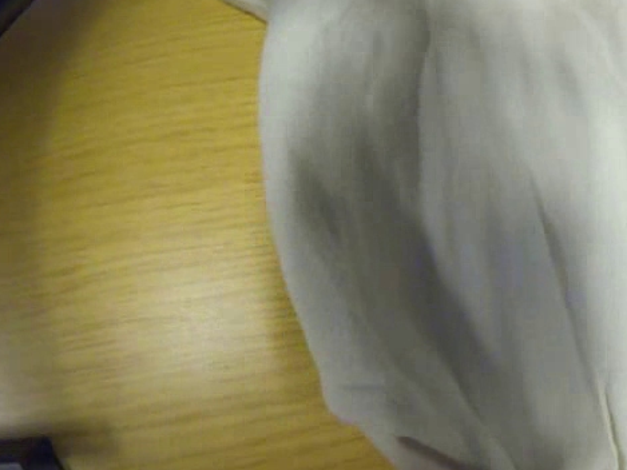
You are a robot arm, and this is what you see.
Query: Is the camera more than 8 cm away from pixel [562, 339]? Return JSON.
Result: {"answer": true}
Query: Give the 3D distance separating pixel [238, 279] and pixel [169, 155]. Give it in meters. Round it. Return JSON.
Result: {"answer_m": 0.05}
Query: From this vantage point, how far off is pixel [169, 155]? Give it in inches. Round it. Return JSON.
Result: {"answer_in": 5}
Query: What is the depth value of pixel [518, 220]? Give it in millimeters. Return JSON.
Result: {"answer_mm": 119}
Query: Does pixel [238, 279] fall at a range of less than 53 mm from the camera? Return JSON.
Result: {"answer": false}
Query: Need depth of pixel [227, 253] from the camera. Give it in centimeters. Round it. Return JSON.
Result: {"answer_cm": 12}
